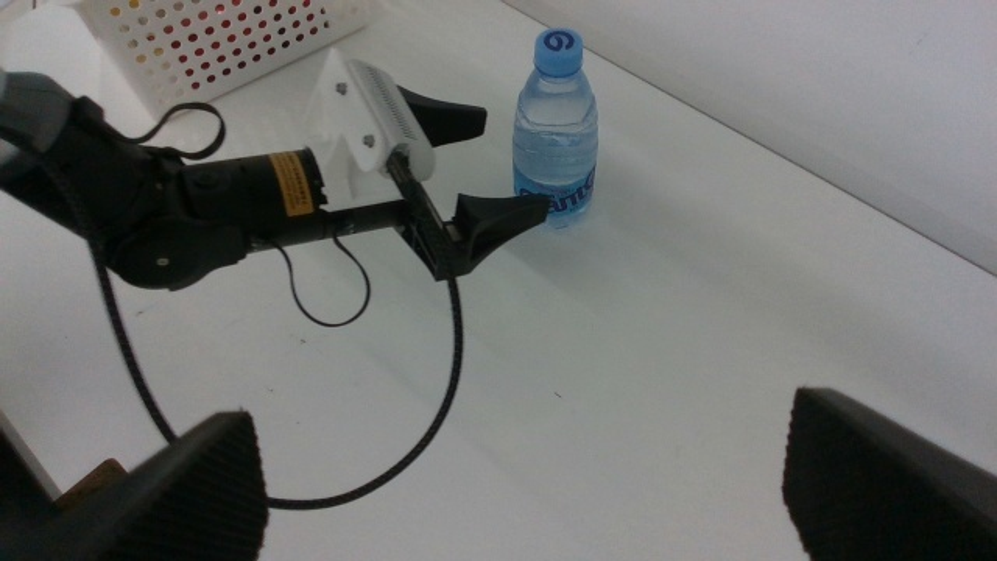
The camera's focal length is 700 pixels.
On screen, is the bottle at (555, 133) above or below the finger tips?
above

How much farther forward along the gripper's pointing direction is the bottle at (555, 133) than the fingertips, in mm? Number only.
406

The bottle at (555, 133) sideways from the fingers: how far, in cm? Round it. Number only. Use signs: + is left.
-3

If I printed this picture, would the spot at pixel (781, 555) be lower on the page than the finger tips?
yes

